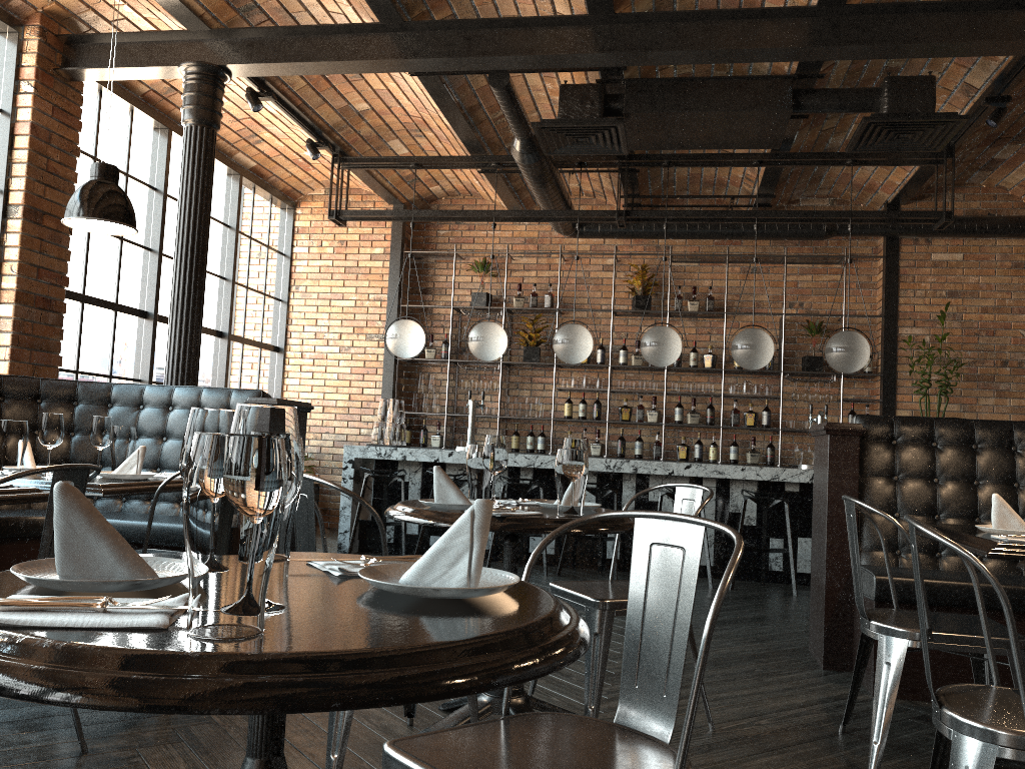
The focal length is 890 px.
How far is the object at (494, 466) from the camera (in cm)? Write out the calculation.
Edges: (491, 435), (492, 498)
Real size ≈ 22.2 cm
Size in the image = √((492 − 491)² + (498 − 435)²) = 63 px
Depth = focal length × real size ÷ size in the image = 890 × 22.2 ÷ 63 = 313.6 cm
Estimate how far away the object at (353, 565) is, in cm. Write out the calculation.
Edges: (309, 566), (415, 559)
Real size ≈ 17.2 cm
Size in the image = √((415 − 309)² + (566 − 559)²) = 106 px
Depth = focal length × real size ÷ size in the image = 890 × 17.2 ÷ 106 = 144.4 cm
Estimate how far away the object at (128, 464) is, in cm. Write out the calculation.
Edges: (98, 479), (146, 447)
Real size ≈ 23.4 cm
Size in the image = √((146 − 98)² + (479 − 447)²) = 58 px
Depth = focal length × real size ÷ size in the image = 890 × 23.4 ÷ 58 = 359.1 cm
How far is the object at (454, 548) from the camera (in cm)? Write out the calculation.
Edges: (361, 578), (492, 500)
Real size ≈ 22.1 cm
Size in the image = √((492 − 361)² + (578 − 500)²) = 152 px
Depth = focal length × real size ÷ size in the image = 890 × 22.1 ÷ 152 = 129.4 cm
